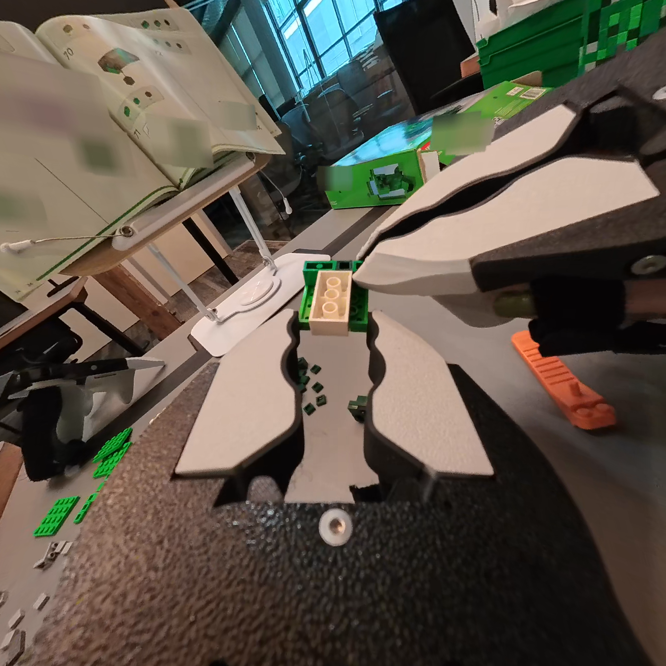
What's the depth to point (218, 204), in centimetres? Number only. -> 364.8
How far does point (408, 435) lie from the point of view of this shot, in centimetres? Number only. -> 7.0
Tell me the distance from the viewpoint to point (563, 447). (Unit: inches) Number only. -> 5.5
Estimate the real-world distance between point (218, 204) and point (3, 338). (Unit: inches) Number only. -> 120.5
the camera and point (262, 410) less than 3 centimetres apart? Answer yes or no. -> no
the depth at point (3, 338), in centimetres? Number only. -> 111.1
